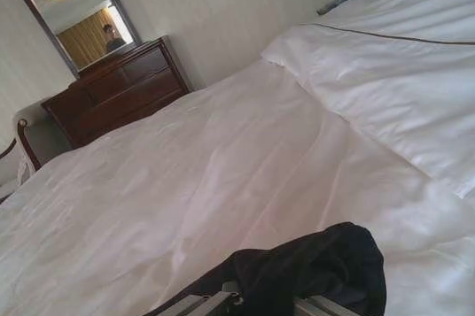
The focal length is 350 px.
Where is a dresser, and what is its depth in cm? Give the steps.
Pixel: (124, 88)
Edge pixels: (55, 120), (175, 65)
Span in the image = √((175 - 55)² + (120 - 65)²) = 132 px
True span ≈ 114.6 cm
Depth = focal length · true span / span in the image = 350 · 114.6 / 132 = 303.9 cm
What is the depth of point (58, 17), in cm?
298.4
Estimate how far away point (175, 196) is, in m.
0.637
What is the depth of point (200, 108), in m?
1.138
